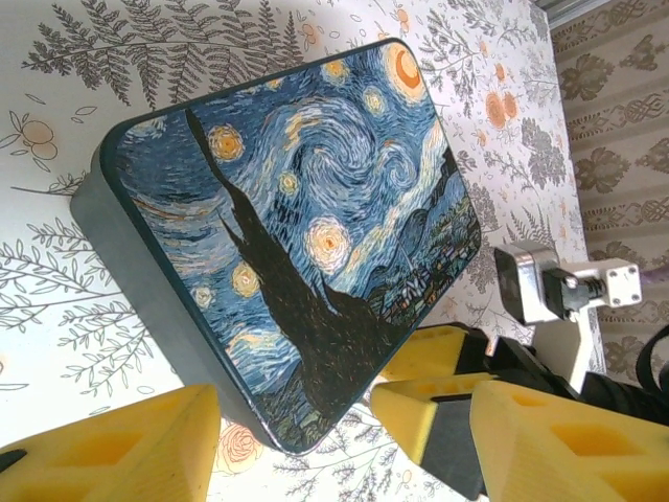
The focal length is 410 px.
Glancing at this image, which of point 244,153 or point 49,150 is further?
point 49,150

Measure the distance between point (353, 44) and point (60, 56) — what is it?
196 mm

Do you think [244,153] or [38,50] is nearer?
[244,153]

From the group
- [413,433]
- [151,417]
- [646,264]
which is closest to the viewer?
[151,417]

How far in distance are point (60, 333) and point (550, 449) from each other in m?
0.178

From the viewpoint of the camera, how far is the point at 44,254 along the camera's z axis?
0.538 feet

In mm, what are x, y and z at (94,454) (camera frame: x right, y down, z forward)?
(-43, 36, 71)

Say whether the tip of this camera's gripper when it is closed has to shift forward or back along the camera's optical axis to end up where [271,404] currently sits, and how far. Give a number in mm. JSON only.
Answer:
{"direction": "forward", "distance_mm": 47}

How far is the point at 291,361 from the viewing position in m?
0.148

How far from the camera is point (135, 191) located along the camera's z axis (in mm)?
119

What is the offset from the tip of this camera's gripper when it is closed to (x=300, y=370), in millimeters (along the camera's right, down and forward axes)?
(-16, 10, 56)

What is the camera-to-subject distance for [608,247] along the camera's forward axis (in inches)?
23.73

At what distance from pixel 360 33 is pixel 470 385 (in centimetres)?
26.0

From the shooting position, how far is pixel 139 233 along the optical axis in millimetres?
119

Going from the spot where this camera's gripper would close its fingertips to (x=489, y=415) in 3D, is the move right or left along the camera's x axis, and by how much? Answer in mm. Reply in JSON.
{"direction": "right", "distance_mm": 30}

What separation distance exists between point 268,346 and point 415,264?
0.295 feet

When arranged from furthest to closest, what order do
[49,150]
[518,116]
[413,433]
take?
[518,116] > [413,433] > [49,150]

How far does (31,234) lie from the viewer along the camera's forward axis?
0.532 ft

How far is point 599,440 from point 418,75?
7.74 inches

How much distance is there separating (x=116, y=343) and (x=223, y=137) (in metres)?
0.105

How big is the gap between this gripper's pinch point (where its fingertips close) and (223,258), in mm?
66

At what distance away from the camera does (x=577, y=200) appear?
1.898 feet

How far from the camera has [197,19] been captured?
0.220 metres

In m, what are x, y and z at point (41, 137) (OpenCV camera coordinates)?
(-0.123, -0.047, 0.168)

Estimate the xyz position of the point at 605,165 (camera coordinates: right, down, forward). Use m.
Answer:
(0.396, -0.127, 0.597)

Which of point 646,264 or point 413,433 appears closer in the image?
point 413,433

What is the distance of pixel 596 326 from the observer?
575mm
